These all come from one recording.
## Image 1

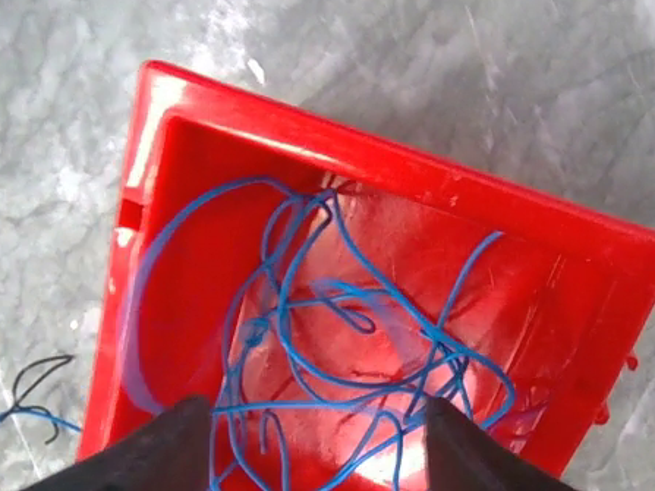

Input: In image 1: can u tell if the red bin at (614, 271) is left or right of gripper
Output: right
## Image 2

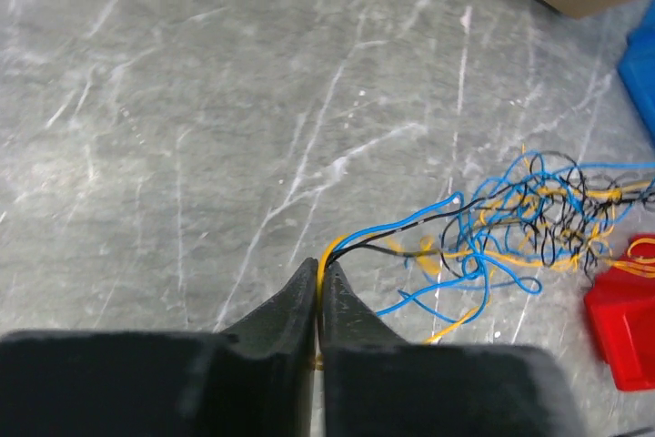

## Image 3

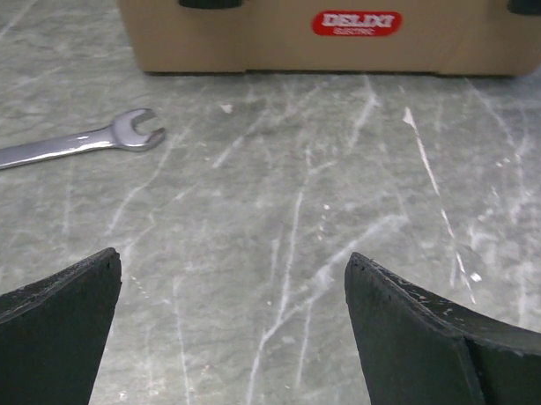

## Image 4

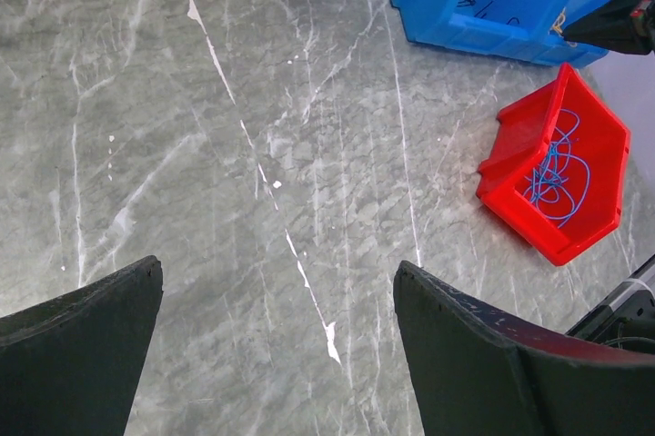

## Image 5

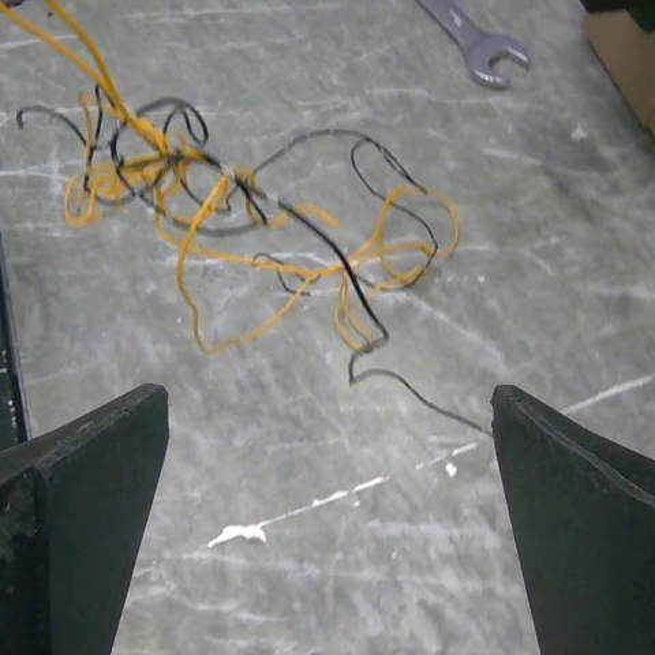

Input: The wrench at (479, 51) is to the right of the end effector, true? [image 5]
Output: Yes
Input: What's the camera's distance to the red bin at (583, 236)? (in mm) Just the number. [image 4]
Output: 398
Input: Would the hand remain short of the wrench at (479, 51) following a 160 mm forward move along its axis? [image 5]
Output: Yes
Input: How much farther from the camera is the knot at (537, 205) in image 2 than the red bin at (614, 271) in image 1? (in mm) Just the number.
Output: 276
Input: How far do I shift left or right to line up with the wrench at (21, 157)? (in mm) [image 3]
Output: 190 left
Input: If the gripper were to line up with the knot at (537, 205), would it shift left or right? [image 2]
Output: right
